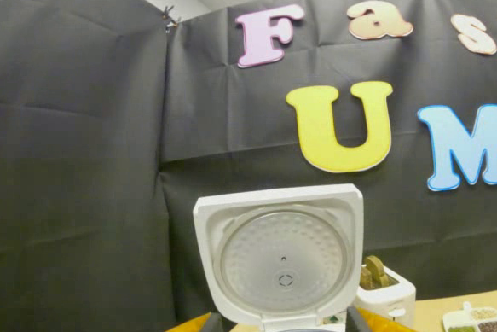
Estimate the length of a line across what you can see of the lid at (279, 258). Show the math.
True size ~ 26.0 cm
Opposite edges: (202, 266), (361, 250)
Size in the image = sqrt((361 - 202)**2 + (266 - 250)**2) = 160 px
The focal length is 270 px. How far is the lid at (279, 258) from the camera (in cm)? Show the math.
Depth = focal length * true size / size in the image = 270 * 26.0 / 160 = 43.9 cm
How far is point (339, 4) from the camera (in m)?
0.892
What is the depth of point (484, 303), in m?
0.584
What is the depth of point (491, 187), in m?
0.737
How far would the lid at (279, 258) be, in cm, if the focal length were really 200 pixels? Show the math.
Depth = focal length * true size / size in the image = 200 * 26.0 / 160 = 32.5 cm
